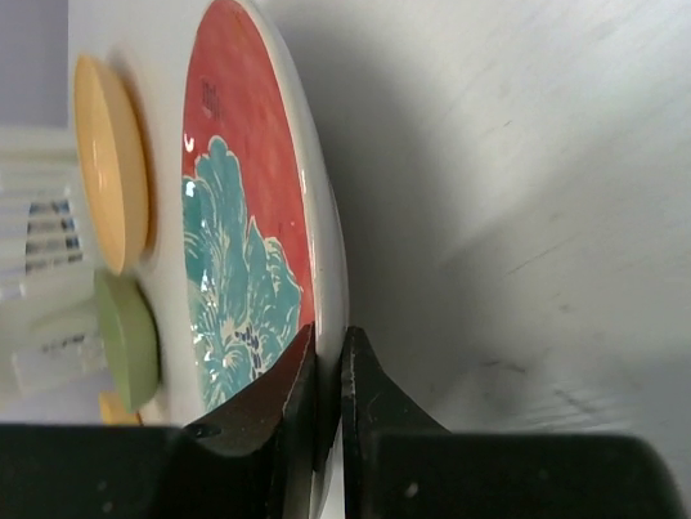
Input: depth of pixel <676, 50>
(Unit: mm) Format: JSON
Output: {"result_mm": 94}
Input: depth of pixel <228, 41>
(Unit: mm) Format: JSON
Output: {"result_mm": 193}
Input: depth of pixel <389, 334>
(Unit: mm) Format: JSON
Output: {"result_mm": 184}
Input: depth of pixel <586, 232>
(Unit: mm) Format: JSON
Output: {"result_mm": 114}
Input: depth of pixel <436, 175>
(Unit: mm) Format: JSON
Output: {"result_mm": 151}
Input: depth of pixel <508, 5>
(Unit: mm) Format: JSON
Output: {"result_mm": 122}
